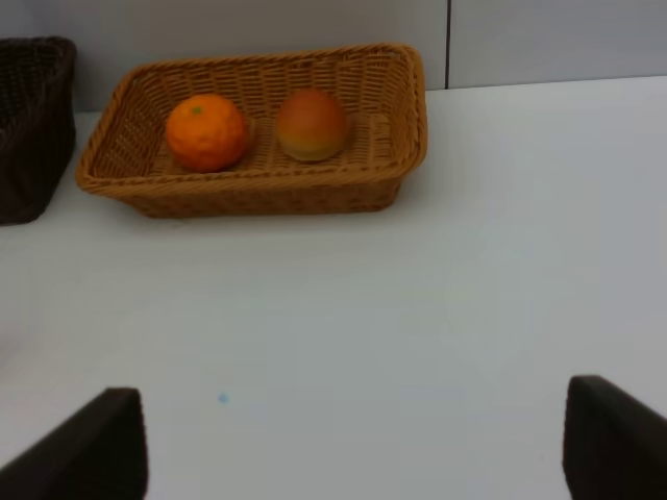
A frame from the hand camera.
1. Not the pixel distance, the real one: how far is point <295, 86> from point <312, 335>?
Roughly 278 millimeters
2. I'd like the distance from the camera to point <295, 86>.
Roughly 627 millimeters
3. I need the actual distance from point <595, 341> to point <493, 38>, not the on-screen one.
Roughly 329 millimeters
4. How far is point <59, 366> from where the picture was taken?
Roughly 471 millimeters
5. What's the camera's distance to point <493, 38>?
Roughly 622 millimeters
